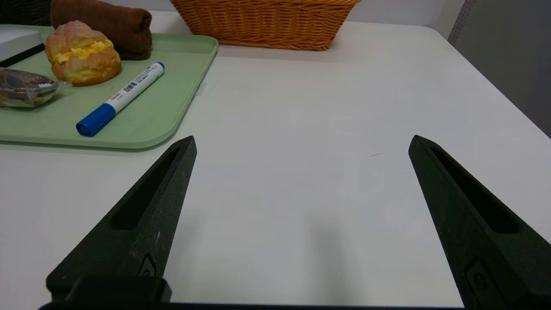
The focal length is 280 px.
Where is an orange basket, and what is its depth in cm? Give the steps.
Pixel: (266, 23)
Opposite edges: (187, 25), (342, 25)
Apparent size = 342 − 187 = 155 px
Real size ≈ 23.6 cm
Depth = focal length × real size ÷ apparent size = 280 × 23.6 ÷ 155 = 42.6 cm
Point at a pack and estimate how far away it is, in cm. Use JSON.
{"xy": [23, 88], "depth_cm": 27.8}
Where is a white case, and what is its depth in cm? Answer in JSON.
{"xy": [17, 43], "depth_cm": 37.1}
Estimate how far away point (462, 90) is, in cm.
36.9
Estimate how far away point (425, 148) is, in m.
0.106
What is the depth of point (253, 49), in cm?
44.1
